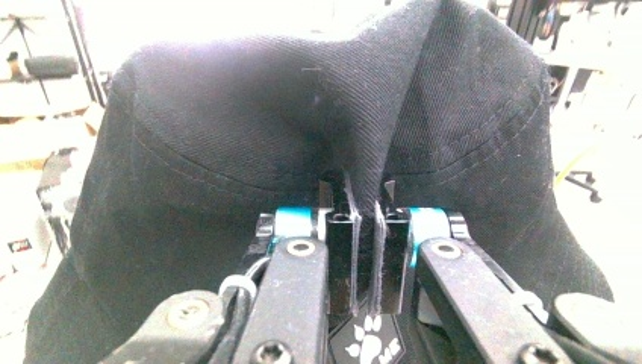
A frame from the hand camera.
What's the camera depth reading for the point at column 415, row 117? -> approximately 3.8in
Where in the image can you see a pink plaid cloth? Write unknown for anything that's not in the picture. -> unknown
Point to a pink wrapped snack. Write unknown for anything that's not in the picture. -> unknown
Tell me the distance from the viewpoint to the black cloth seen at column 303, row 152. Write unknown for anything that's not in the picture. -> approximately 3.7in
